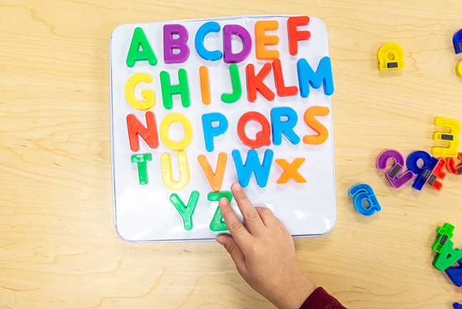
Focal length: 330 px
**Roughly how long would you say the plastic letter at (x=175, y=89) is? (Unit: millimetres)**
About 39 millimeters.

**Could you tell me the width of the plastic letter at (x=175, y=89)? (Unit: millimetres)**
About 28 millimeters.

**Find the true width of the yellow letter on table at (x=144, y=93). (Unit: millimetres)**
About 29 millimeters.

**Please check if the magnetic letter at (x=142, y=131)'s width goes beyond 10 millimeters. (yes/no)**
Yes.

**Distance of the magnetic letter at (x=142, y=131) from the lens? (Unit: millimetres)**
About 344 millimeters.

